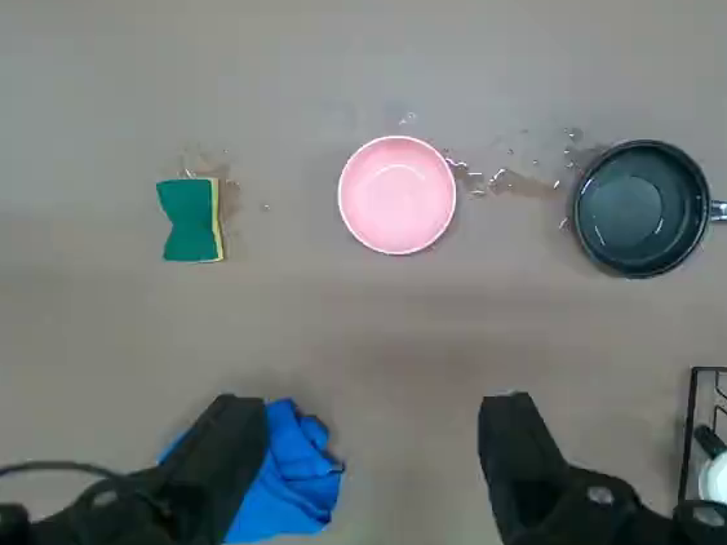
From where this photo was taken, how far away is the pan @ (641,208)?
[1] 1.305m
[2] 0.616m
2
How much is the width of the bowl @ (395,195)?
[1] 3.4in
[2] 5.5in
2
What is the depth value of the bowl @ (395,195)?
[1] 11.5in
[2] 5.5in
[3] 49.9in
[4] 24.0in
4
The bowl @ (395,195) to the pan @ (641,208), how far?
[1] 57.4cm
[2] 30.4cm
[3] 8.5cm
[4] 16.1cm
2
